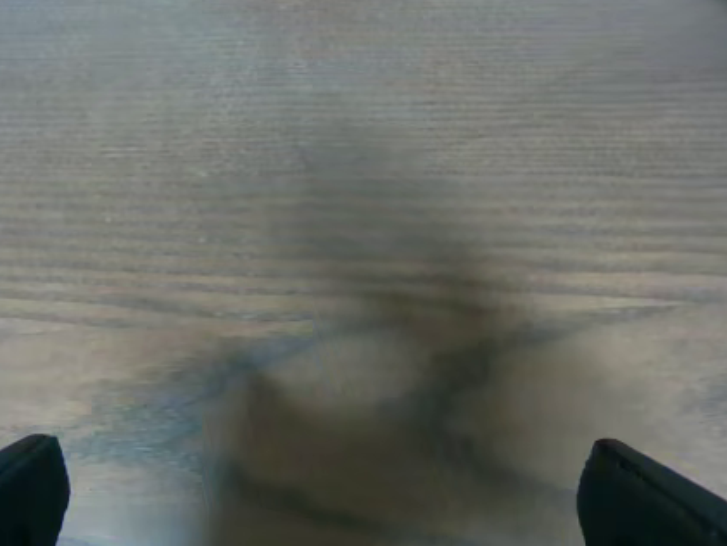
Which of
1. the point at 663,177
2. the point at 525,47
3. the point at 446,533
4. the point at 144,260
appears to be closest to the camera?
the point at 446,533

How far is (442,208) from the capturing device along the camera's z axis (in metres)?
0.223

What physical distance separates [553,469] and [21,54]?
28.3 centimetres

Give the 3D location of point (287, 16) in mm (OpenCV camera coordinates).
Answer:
(-37, -123, 264)

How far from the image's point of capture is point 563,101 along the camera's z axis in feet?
0.816

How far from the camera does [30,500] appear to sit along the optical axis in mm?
81

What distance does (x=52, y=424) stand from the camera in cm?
18.0

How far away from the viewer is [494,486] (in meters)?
0.181

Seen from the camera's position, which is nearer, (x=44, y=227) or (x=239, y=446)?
(x=239, y=446)

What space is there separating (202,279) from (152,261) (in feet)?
0.070

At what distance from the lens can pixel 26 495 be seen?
80 mm

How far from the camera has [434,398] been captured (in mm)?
191

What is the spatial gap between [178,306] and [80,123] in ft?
0.330

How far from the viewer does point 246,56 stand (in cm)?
25.3

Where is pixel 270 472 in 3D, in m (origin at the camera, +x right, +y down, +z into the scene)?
(-0.030, 0.064, 0.178)

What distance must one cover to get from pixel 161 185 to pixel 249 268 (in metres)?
0.053

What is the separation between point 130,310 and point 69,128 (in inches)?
3.65

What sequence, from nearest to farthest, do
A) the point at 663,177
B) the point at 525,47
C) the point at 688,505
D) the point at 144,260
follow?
the point at 688,505, the point at 144,260, the point at 663,177, the point at 525,47

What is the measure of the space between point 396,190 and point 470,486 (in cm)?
11.2

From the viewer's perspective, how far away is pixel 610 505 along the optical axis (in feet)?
0.296

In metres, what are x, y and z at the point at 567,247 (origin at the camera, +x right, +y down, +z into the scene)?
(0.076, -0.010, 0.218)

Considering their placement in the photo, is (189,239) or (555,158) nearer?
(189,239)

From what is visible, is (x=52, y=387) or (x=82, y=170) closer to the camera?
(x=52, y=387)
